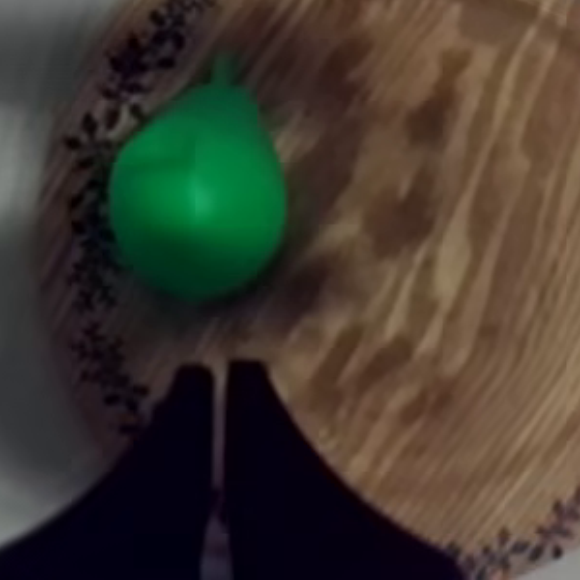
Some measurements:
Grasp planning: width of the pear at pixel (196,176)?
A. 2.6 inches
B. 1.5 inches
A. 2.6 inches
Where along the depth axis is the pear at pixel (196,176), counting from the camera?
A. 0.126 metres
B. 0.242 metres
B. 0.242 metres
